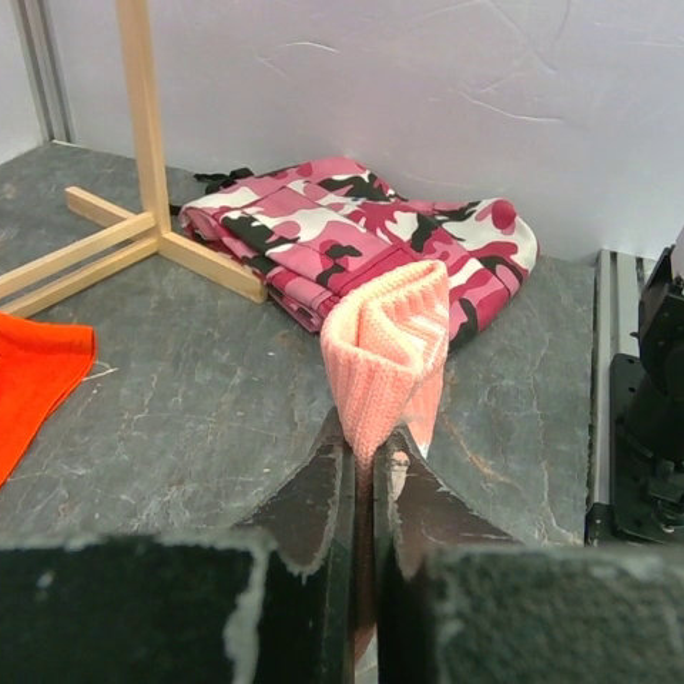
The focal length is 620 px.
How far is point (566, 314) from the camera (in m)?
0.61
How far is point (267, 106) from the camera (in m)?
0.73
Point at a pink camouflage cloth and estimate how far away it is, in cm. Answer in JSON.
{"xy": [309, 221], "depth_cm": 59.9}
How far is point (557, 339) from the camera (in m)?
0.58
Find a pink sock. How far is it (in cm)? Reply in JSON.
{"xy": [385, 334], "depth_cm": 12.8}
